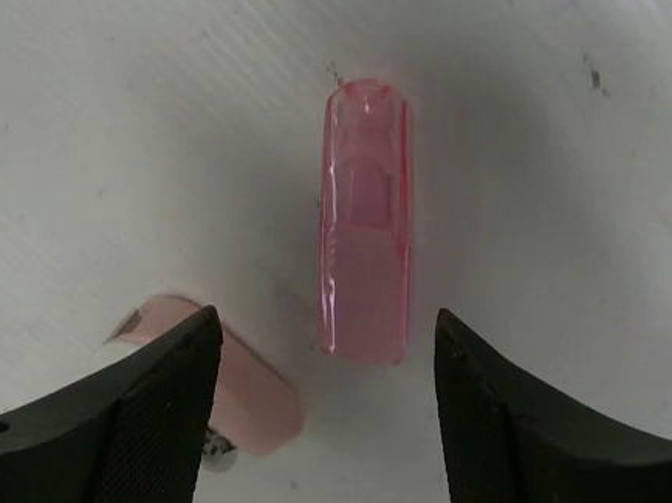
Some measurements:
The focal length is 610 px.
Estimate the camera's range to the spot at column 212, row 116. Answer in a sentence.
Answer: In camera coordinates, the spot at column 212, row 116 has a depth of 0.166 metres.
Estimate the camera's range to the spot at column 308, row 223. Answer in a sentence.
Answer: In camera coordinates, the spot at column 308, row 223 has a depth of 0.177 metres.
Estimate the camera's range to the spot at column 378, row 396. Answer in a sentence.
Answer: In camera coordinates, the spot at column 378, row 396 has a depth of 0.204 metres.
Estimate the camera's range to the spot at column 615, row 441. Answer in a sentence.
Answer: In camera coordinates, the spot at column 615, row 441 has a depth of 0.073 metres.
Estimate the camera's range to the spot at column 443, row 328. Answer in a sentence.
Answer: In camera coordinates, the spot at column 443, row 328 has a depth of 0.137 metres.
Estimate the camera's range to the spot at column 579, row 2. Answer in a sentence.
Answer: In camera coordinates, the spot at column 579, row 2 has a depth of 0.132 metres.
